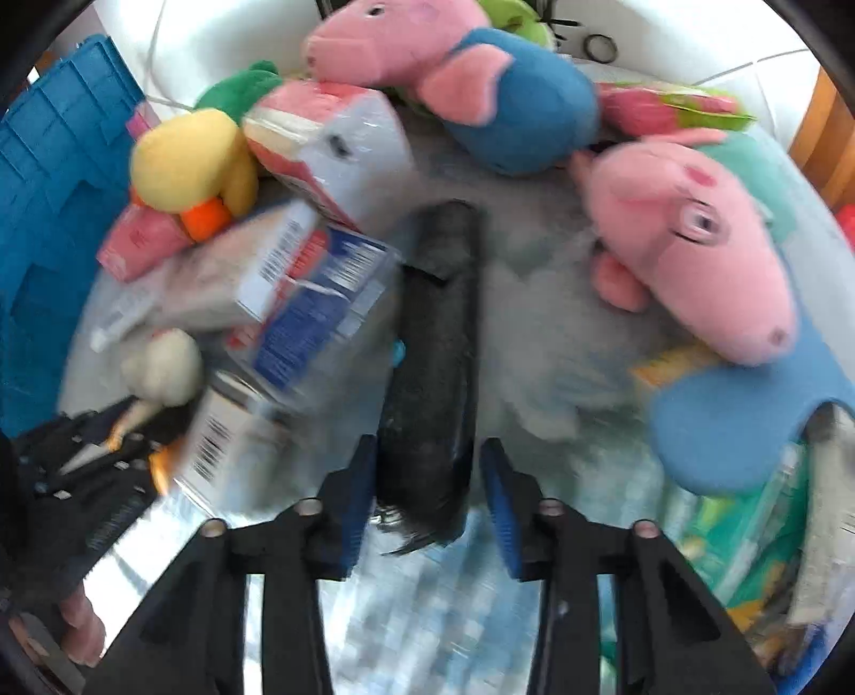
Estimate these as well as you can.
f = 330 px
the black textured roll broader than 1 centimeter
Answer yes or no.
Yes.
